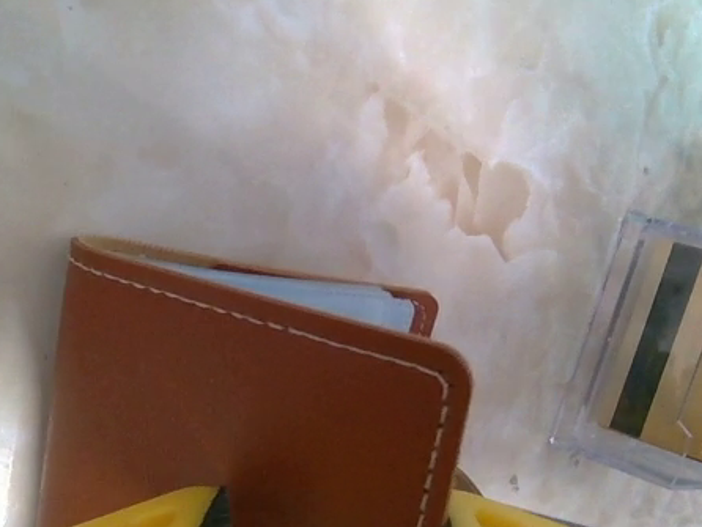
<question>If you measured straight from the spot at (479, 95) to the card holder at (251, 412) with a ruler, what would you get (metres)?</question>
<answer>0.125</answer>
<question>Would you say the card holder at (251, 412) sits under 0.05 m away from the camera?</question>
<answer>No</answer>
<question>Find the depth of the spot at (466, 186). I need it in metres.</question>
<answer>0.184</answer>
<question>Nearer to camera: the spot at (468, 390), or the spot at (438, 294)?</question>
<answer>spot at (468, 390)</answer>
